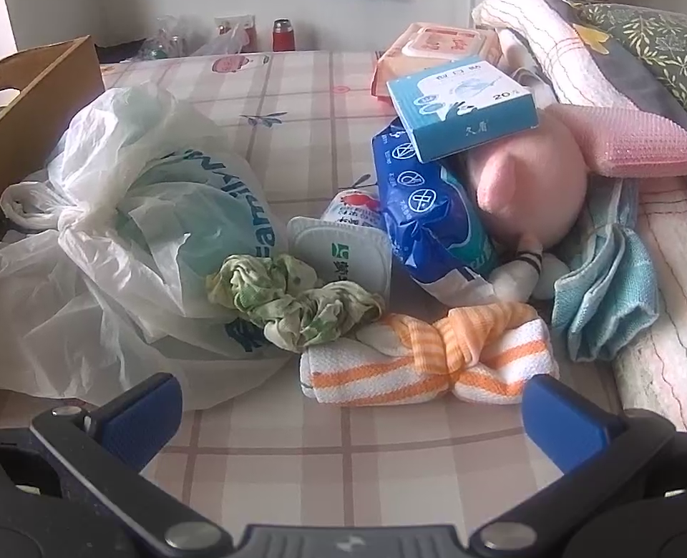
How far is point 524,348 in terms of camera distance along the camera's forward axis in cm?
22.1

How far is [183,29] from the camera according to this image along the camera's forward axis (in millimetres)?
1850

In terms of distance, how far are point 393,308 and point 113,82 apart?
1.924 ft

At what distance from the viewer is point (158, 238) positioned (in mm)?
249

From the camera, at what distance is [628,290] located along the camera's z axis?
227mm

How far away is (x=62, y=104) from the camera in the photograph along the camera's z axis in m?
0.389

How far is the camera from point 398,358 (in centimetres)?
23.7

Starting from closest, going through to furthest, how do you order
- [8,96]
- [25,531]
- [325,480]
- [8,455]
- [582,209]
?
[25,531], [8,455], [325,480], [582,209], [8,96]

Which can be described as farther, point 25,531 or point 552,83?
point 552,83

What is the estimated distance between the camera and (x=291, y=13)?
5.928 feet

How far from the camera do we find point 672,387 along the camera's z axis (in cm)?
21.0

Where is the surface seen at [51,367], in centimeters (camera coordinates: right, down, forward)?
(-14.1, 4.4, 22.9)

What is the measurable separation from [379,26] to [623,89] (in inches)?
64.31

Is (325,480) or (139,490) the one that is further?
(325,480)

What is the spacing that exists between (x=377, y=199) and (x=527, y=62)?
354mm

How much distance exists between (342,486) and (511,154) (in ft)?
0.571

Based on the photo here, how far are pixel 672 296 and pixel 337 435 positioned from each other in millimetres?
183

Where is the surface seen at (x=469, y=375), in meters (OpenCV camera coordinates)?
(0.056, 0.043, 0.230)

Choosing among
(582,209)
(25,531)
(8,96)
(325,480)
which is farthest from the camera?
(8,96)

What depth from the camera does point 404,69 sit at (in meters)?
0.496

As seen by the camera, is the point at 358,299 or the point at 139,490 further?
the point at 358,299

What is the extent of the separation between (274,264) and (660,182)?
0.248 meters

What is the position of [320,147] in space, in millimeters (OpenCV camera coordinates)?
(-20, -119, 472)
